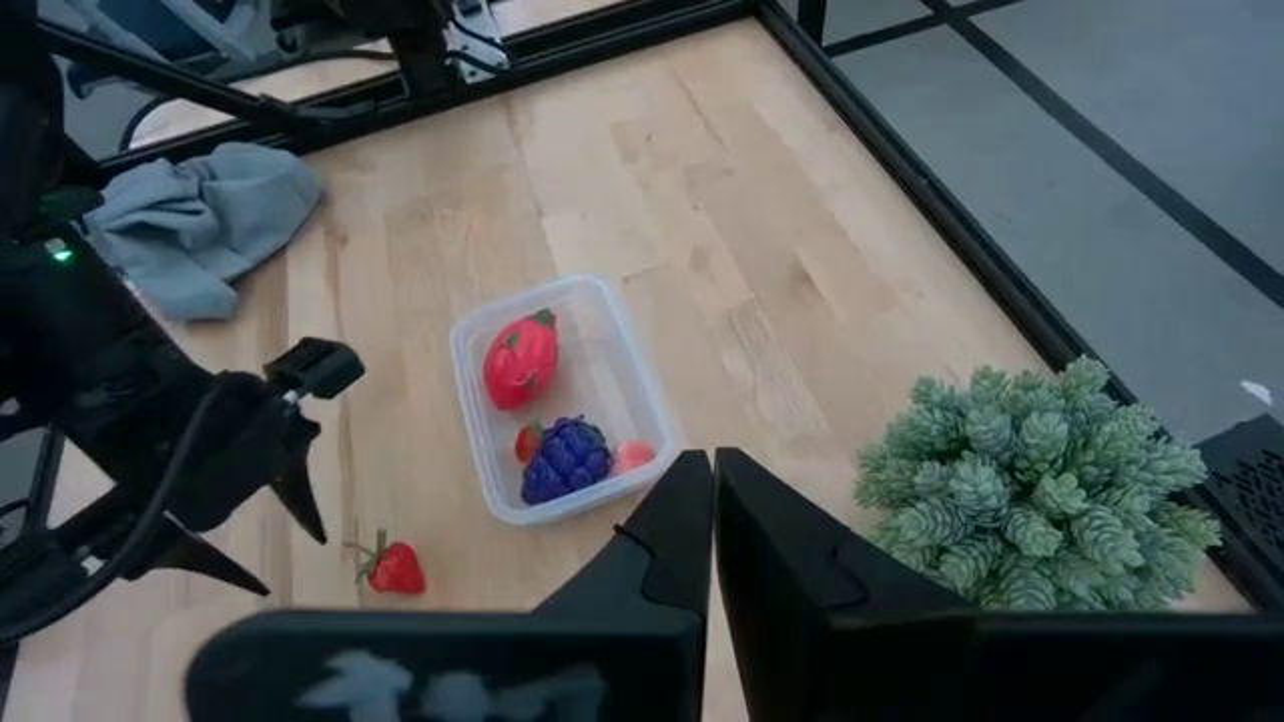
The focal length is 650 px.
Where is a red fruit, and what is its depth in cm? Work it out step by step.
Pixel: (518, 364)
Opposite edges: (519, 319), (519, 406)
Size in pixels = 406 - 319 = 87 px
Physical size ≈ 6.1 cm
Distance from the camera = focal length × physical size / size in pixels = 650 × 6.1 / 87 = 45.6 cm
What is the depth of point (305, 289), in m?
0.58
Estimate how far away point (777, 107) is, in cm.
63.3
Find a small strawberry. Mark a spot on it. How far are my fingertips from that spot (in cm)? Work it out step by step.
Where the fingertips would meet: at (707, 475), depth ≈ 10.9 cm
Small strawberry: at (390, 572), depth ≈ 39.9 cm
Ahead = object depth - fingertip depth = 39.9 - 10.9 = 29.0 cm
Right of the fingertips ≈ -16.7 cm
Down from the fingertips ≈ 11.0 cm
Straight-line distance = √(ahead² + right² + down²) = √(29.0² + (-16.7)² + 11.0²) = 35.2 cm
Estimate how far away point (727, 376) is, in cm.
47.6
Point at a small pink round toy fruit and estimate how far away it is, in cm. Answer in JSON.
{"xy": [634, 452], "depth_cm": 41.9}
